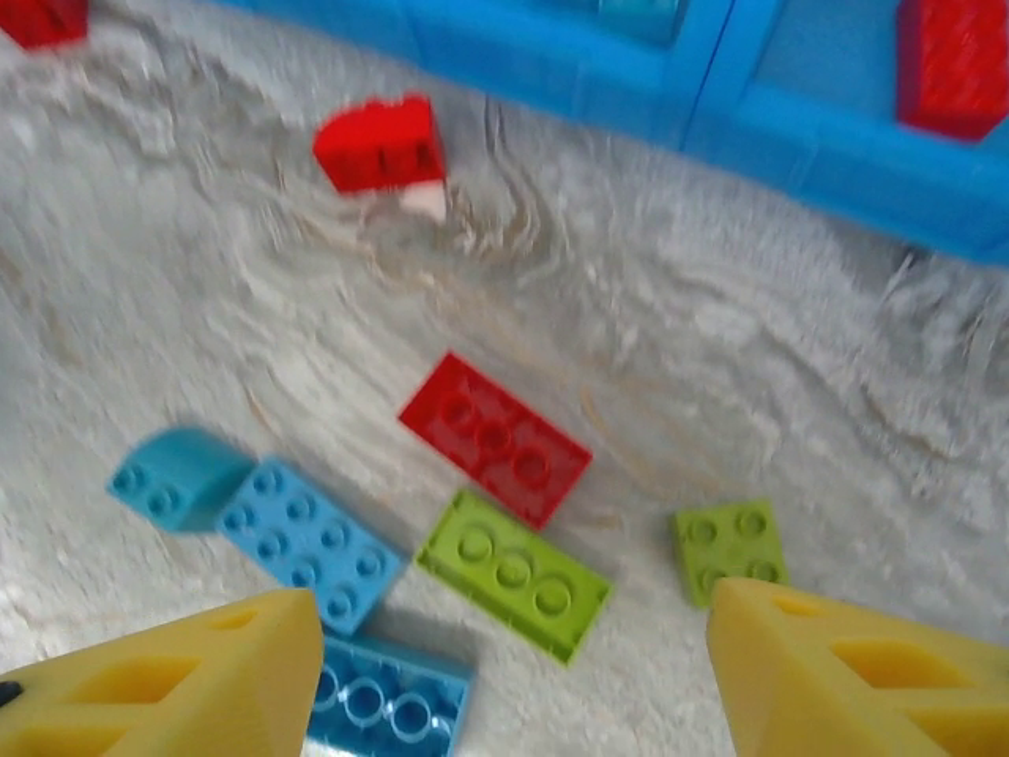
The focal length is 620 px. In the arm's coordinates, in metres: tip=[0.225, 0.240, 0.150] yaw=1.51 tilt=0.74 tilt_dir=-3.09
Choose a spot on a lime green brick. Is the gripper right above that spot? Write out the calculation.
Lime green brick: pixel (538, 590)
Going straight down, the gripper lands at: (549, 584)
Error right in the picture ≈ -0.004 m
Error up in the picture ≈ -0.001 m
Picture right, in the arm's axes = (cos(yaw), sin(yaw)) = (cos(1.51), sin(1.51)) = (0.061, 0.998)
Picture up, in the arm's axes = (-sin(yaw), cos(yaw)) = (-0.998, 0.061)
Move = error right · picture right + error up · picture up = -0.004 · (0.061, 0.998) + (-0.001) · (-0.998, 0.061) = (0.001, -0.004) m
New position = tip + move = (0.225, 0.240) + (0.001, -0.004) = (0.226, 0.236) m
Distance to move = √(0.001² + (-0.004)²) = 0.004 m
Lined up (within 0.02 m)? 0.004 < 0.02, so yes
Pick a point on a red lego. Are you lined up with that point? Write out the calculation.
Red lego: pixel (510, 450)
Going straight down, the gripper lands at: (549, 584)
Error right in the picture ≈ -0.012 m
Error up in the picture ≈ 0.045 m
Picture right, in the arm's axes = (cos(yaw), sin(yaw)) = (cos(1.51), sin(1.51)) = (0.061, 0.998)
Picture up, in the arm's axes = (-sin(yaw), cos(yaw)) = (-0.998, 0.061)
Move = error right · picture right + error up · picture up = -0.012 · (0.061, 0.998) + 0.045 · (-0.998, 0.061) = (-0.046, -0.009) m
New position = tip + move = (0.225, 0.240) + (-0.046, -0.009) = (0.179, 0.231) m
Distance to move = √((-0.046)² + (-0.009)²) = 0.047 m
Lined up (within 0.02 m)? 0.047 ≥ 0.02, so no
